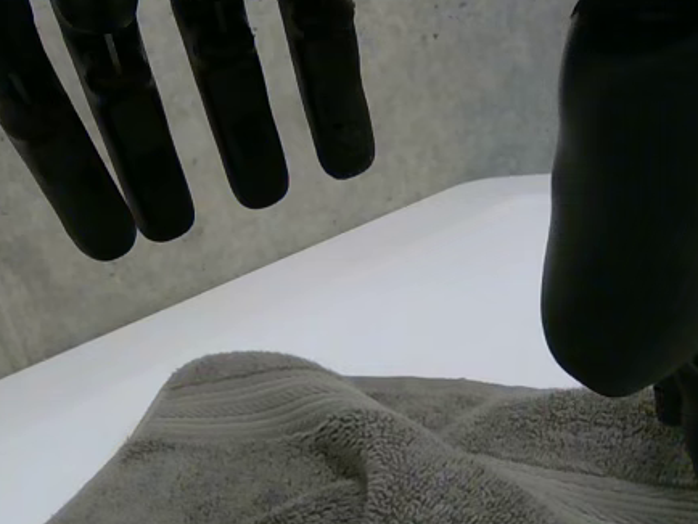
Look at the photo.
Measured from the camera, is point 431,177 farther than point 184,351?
Yes
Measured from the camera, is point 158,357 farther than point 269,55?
No
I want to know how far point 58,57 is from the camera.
0.593 metres, roughly.
